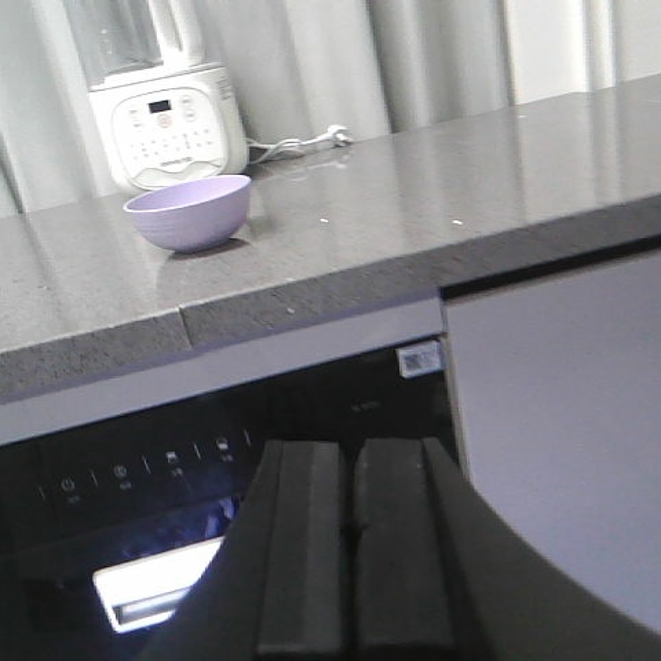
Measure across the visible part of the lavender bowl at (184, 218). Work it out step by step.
Actual span ≈ 11.4 cm
Opposite edges: (138, 230), (249, 202)
Apparent span = √((249 - 138)² + (230 - 202)²) = 114 px
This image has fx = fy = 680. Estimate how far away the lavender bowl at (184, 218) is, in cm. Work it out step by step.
Depth = focal length × actual span / apparent span = 680 × 11.4 / 114 = 68.0 cm
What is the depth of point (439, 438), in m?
0.669
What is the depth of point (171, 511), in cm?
65.1
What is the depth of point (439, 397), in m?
0.655
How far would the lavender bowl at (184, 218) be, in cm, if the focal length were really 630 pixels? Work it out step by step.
Depth = focal length × actual span / apparent span = 630 × 11.4 / 114 = 63.0 cm
